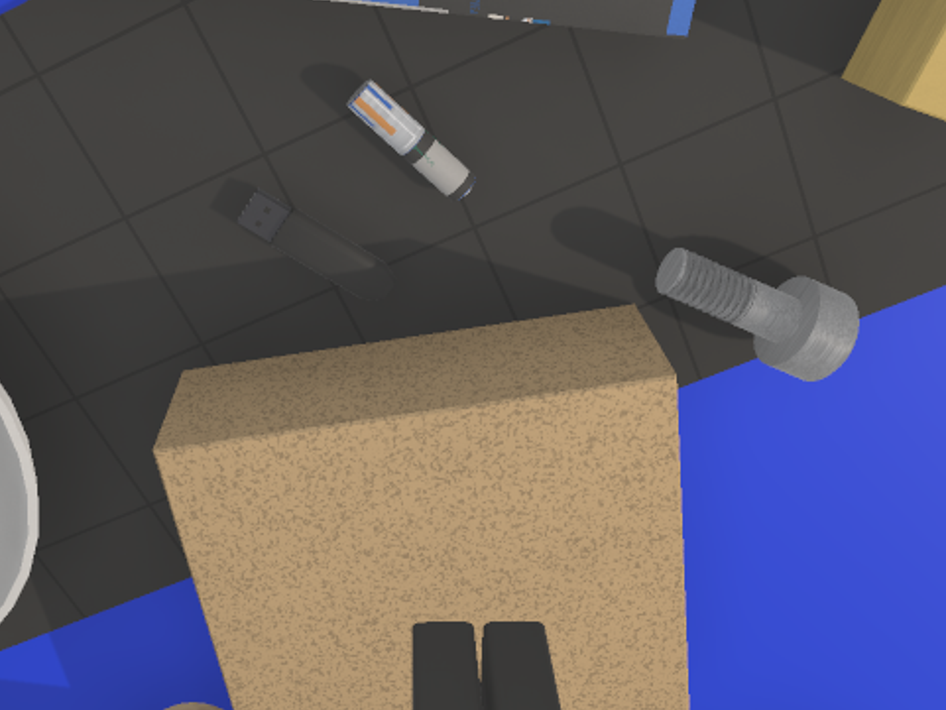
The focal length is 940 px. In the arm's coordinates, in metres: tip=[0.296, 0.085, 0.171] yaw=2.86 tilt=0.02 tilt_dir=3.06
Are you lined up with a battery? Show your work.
Battery: pixel (412, 140)
Spot straight below the gripper: (415, 192)
Offset right in the image ≈ -0.001 m
Offset up in the image ≈ 0.019 m
Image right, in the arm's axes = (cos(yaw), sin(yaw)) = (cos(2.86), sin(2.86)) = (-0.961, 0.278)
Image up, in the arm's axes = (-sin(yaw), cos(yaw)) = (-0.278, -0.961)
Move = offset right × image right + offset up × image up = -0.001 × (-0.961, 0.278) + 0.019 × (-0.278, -0.961) = (-0.004, -0.019) m
Target = tip + move = (0.296, 0.085) + (-0.004, -0.019) = (0.292, 0.066) m
Distance to move = √((-0.004)² + (-0.019)²) = 0.019 m
Lined up (within 0.02 m)? 0.019 < 0.02, so yes
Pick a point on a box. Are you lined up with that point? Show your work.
Box: pixel (437, 526)
Spot straight below the gripper: (415, 192)
Offset right in the image ≈ 0.005 m
Offset up in the image ≈ -0.090 m
Image right, in the arm's axes = (cos(yaw), sin(yaw)) = (cos(2.86), sin(2.86)) = (-0.961, 0.278)
Image up, in the arm's axes = (-sin(yaw), cos(yaw)) = (-0.278, -0.961)
Move = offset right × image right + offset up × image up = 0.005 × (-0.961, 0.278) + (-0.090) × (-0.278, -0.961) = (0.020, 0.088) m
Target = tip + move = (0.296, 0.085) + (0.020, 0.088) = (0.316, 0.173) m
Distance to move = √(0.020² + 0.088²) = 0.090 m
Lined up (within 0.02 m)? 0.090 ≥ 0.02, so no
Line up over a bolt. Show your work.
Bolt: pixel (783, 321)
Spot straight below the gripper: (415, 192)
Offset right in the image ≈ 0.112 m
Offset up in the image ≈ -0.036 m
Image right, in the arm's axes = (cos(yaw), sin(yaw)) = (cos(2.86), sin(2.86)) = (-0.961, 0.278)
Image up, in the arm's axes = (-sin(yaw), cos(yaw)) = (-0.278, -0.961)
Move = offset right × image right + offset up × image up = 0.112 × (-0.961, 0.278) + (-0.036) × (-0.278, -0.961) = (-0.098, 0.066) m
Target = tip + move = (0.296, 0.085) + (-0.098, 0.066) = (0.198, 0.151) m
Distance to move = √((-0.098)² + 0.066²) = 0.118 m
Lined up before moving (within 0.02 m)? 0.118 ≥ 0.02, so no
